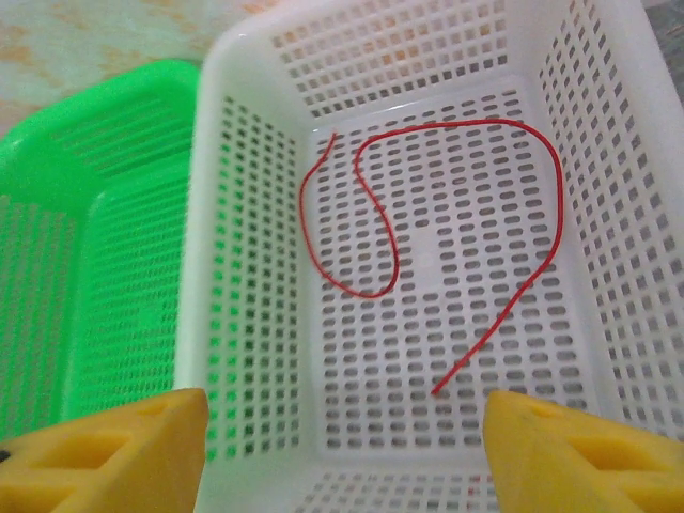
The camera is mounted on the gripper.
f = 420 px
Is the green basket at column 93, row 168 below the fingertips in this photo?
no
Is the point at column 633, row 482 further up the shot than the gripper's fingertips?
no
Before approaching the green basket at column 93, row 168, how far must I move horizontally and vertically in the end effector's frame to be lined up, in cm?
26.4 cm left, then 3.7 cm down
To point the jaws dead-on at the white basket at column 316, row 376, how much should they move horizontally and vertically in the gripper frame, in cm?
2.2 cm left, then 14.5 cm down
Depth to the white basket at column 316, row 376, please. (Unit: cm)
30.8 cm
